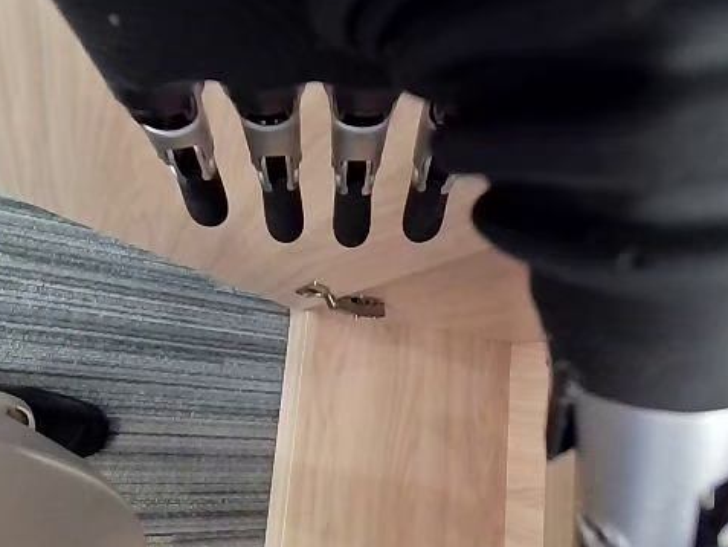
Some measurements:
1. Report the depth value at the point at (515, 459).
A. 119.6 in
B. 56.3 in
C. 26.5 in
C.
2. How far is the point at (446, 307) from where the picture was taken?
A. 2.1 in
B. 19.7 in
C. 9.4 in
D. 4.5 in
B.
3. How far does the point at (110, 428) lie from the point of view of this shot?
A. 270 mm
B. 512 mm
B.
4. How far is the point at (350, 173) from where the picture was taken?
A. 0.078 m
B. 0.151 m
B.
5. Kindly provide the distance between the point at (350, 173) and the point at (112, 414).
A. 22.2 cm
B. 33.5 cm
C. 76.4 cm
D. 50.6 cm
D.
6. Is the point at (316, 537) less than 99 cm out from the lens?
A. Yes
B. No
A.
